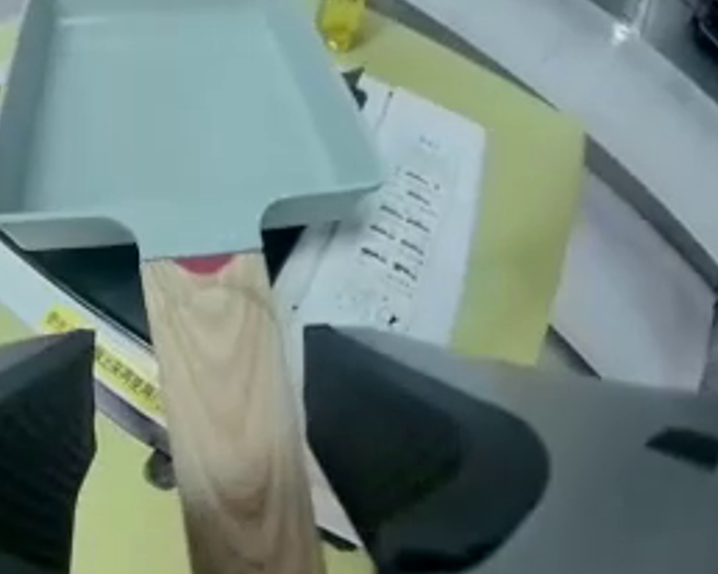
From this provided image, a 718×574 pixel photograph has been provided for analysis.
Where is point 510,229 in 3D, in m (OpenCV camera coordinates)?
(0.132, -0.044, 0.389)

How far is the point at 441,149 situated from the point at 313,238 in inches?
4.44

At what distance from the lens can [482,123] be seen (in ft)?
1.424

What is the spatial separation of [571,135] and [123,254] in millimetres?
491

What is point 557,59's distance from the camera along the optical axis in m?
0.859

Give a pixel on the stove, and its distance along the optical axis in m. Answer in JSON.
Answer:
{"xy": [402, 229], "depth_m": 0.240}

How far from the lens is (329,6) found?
1.221 ft

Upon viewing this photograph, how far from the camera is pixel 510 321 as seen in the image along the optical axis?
352 mm

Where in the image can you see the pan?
(165, 98)

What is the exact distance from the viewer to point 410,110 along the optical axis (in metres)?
0.279

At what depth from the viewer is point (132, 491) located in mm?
215

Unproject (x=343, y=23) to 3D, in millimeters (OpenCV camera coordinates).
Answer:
(1, -264, 388)

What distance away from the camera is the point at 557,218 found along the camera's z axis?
416 mm

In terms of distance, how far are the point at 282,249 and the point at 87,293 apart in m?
0.096

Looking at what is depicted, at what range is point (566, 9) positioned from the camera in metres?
0.982

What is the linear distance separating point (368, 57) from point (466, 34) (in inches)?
20.19

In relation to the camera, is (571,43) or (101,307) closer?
(101,307)
